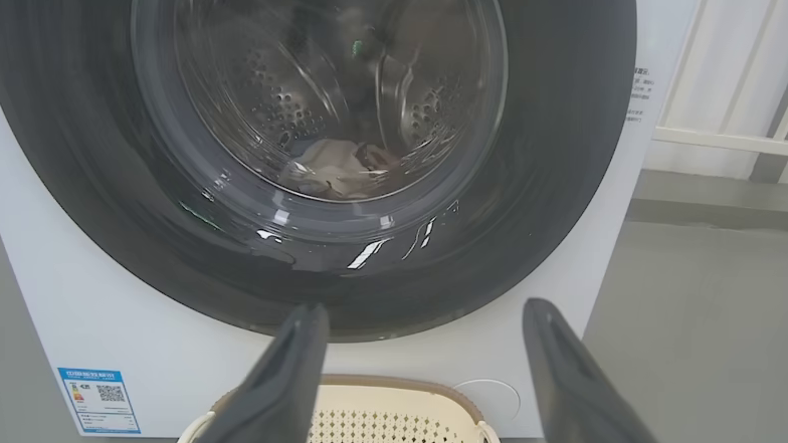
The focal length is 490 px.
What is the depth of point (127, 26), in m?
0.35
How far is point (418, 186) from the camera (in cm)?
45.7
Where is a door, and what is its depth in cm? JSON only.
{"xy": [561, 129], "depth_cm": 37.6}
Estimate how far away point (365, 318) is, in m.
0.44
